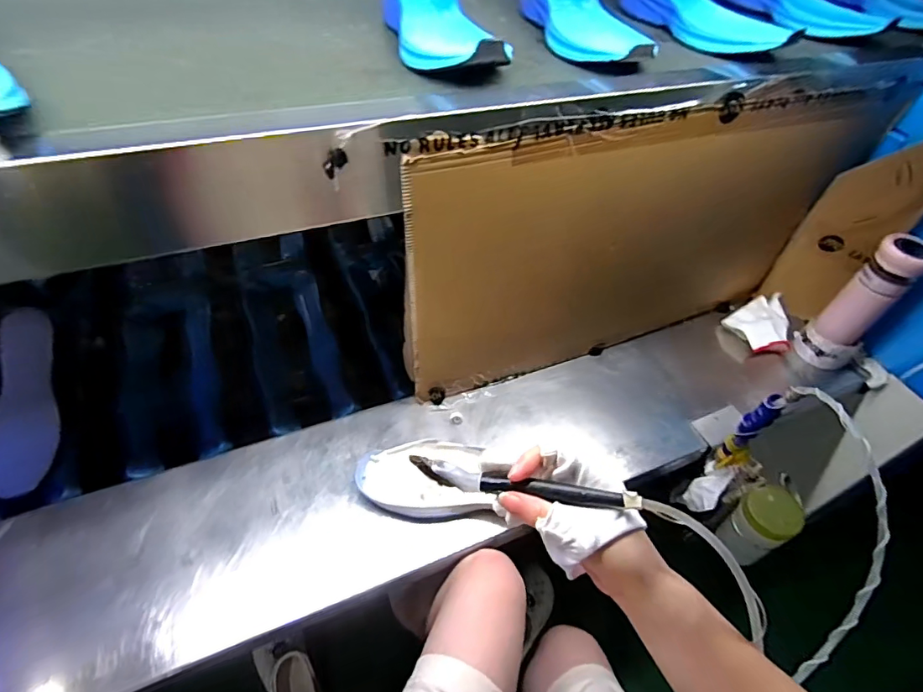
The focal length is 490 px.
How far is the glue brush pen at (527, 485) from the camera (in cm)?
35.4
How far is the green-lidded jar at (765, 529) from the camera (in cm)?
73.0
